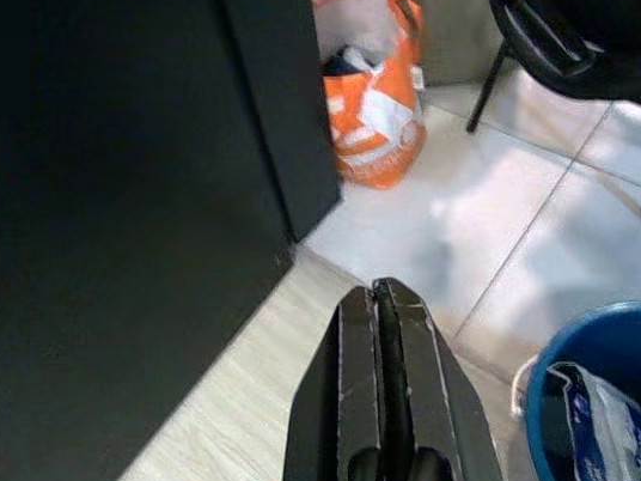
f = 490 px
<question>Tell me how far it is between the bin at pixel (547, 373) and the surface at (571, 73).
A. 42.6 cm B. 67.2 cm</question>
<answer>A</answer>
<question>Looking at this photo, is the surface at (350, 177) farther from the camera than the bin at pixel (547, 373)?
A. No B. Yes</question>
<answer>B</answer>
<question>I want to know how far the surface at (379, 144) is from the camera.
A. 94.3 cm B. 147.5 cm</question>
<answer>A</answer>
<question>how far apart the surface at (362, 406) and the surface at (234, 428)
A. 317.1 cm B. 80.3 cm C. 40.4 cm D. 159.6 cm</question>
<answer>B</answer>
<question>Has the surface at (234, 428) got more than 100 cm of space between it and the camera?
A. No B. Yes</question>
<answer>A</answer>
